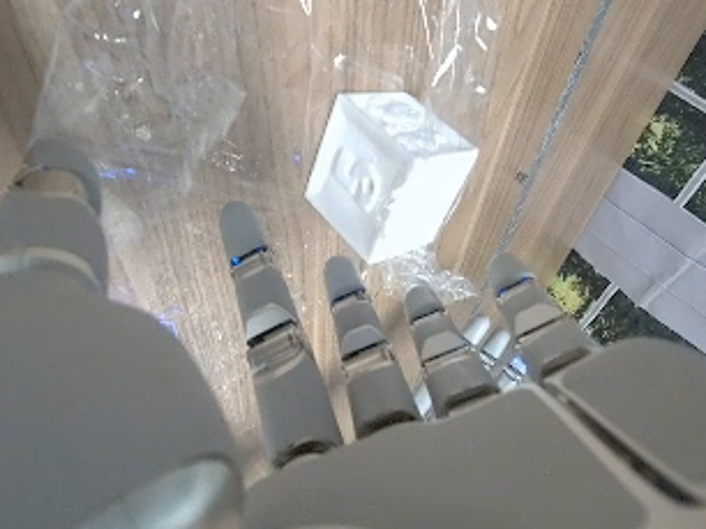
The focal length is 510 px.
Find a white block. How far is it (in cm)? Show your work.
Position in the image: (393, 160)
Endpoints: (322, 145), (450, 209)
Apparent size = √((450 - 322)² + (209 - 145)²) = 143 px
Actual size ≈ 6.9 cm
Distance from the camera = focal length × actual size / apparent size = 510 × 6.9 / 143 = 24.6 cm
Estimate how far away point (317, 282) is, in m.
0.338
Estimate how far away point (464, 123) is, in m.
0.334
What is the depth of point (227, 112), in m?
0.203
